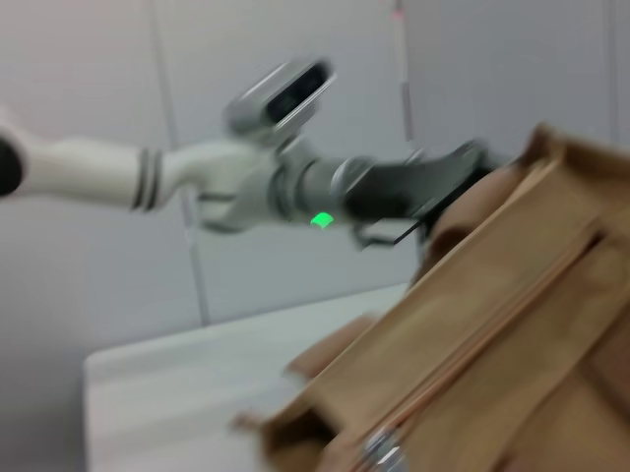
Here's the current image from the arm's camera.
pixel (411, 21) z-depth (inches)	38
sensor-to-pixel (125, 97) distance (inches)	34
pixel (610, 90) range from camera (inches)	27
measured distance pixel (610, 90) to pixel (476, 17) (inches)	9
